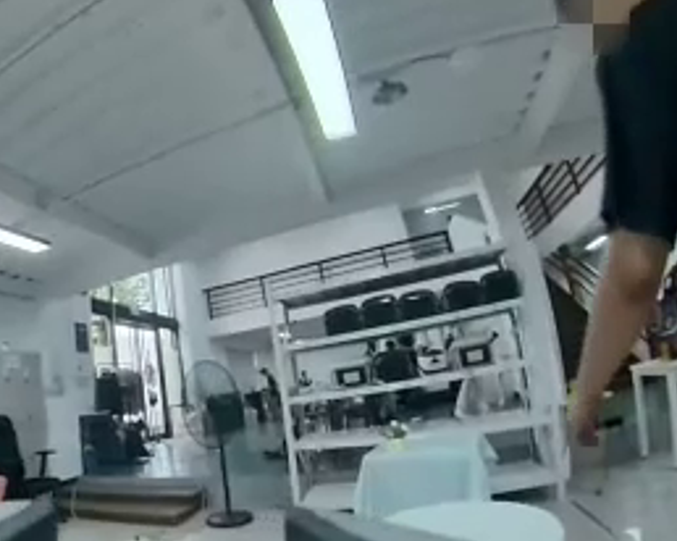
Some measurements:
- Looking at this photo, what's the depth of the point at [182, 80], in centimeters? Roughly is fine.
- ~203 cm
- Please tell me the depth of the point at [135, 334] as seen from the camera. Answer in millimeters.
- ~4947 mm
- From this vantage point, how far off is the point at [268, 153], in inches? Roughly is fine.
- ~119 in
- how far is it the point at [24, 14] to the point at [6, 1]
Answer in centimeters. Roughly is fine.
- ~11 cm
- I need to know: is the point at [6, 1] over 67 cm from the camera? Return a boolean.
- True
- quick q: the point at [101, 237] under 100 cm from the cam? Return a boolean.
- False
